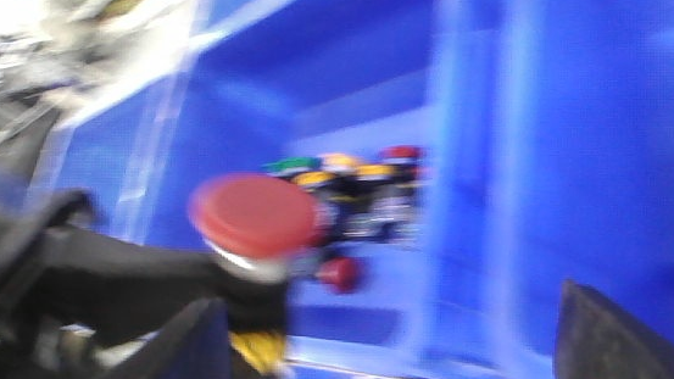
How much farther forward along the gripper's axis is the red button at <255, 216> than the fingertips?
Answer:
0.062 m.
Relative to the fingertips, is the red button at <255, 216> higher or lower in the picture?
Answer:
Higher.
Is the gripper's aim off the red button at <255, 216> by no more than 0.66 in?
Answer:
Nope.
